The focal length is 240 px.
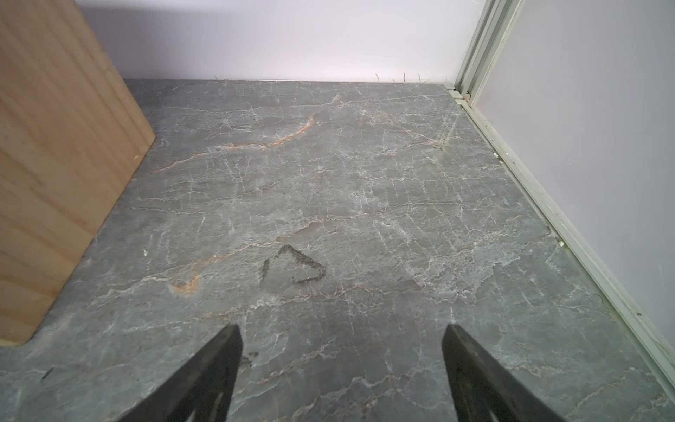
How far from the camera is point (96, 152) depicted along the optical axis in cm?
18.8

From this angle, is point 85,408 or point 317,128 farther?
point 317,128

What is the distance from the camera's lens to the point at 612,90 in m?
0.211

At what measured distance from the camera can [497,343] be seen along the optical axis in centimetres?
15.8

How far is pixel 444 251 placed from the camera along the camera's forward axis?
0.198 meters

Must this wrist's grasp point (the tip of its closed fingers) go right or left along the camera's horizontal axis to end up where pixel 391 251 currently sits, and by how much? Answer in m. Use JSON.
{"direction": "right", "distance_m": 0.043}

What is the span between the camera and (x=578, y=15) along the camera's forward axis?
0.238 meters

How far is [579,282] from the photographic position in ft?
0.620

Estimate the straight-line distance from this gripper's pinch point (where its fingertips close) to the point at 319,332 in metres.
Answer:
0.069

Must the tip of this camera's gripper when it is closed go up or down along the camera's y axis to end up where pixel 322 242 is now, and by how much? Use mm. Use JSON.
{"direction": "up", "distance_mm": 20}

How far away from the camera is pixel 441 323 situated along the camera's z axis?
0.536 feet

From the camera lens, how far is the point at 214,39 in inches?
13.26

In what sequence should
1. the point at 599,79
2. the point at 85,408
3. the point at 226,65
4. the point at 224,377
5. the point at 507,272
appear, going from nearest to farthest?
the point at 224,377 → the point at 85,408 → the point at 507,272 → the point at 599,79 → the point at 226,65

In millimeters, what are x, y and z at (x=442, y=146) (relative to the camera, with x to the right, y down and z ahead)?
(123, -65, 288)

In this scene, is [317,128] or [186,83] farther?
[186,83]

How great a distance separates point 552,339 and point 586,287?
62 millimetres

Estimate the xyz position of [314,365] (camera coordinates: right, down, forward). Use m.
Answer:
(-0.016, 0.093, 0.145)

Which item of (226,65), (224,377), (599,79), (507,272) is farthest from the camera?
(226,65)

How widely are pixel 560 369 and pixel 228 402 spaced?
7.67 inches

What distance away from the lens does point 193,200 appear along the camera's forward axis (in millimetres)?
214

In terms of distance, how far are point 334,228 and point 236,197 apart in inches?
3.79

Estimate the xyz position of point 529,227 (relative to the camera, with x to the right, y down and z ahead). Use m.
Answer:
(0.176, 0.021, 0.220)

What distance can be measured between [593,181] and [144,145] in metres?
0.446

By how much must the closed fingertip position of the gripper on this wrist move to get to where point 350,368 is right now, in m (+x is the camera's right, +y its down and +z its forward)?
(0.007, 0.044, 0.050)

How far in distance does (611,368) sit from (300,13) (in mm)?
453

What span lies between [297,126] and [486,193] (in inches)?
8.81

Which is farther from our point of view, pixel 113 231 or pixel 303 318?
pixel 113 231
